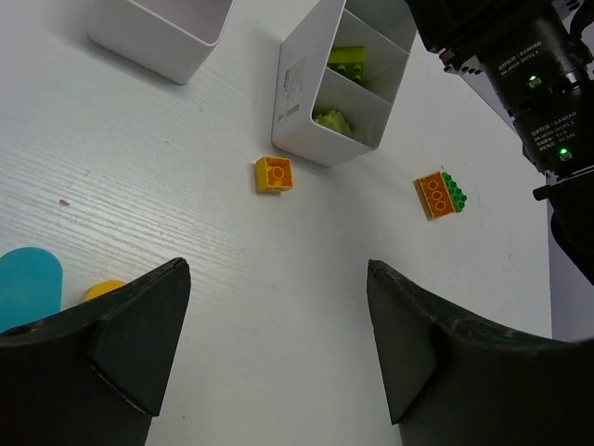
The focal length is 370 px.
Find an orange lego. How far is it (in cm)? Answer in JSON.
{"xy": [433, 188], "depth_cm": 53.0}
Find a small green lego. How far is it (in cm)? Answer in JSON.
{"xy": [347, 59], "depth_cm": 37.4}
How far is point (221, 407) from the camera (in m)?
0.321
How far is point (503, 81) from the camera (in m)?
0.276
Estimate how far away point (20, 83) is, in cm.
27.6
